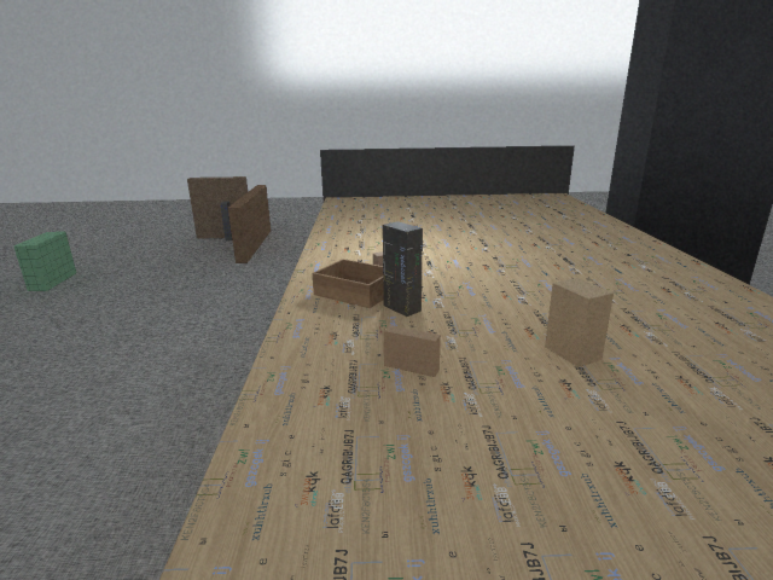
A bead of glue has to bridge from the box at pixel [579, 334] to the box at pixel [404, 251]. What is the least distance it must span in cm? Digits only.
23.0
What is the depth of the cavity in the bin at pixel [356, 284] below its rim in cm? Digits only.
4.2
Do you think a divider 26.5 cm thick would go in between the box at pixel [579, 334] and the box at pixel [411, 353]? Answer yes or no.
no
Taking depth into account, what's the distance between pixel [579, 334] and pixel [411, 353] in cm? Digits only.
24.0
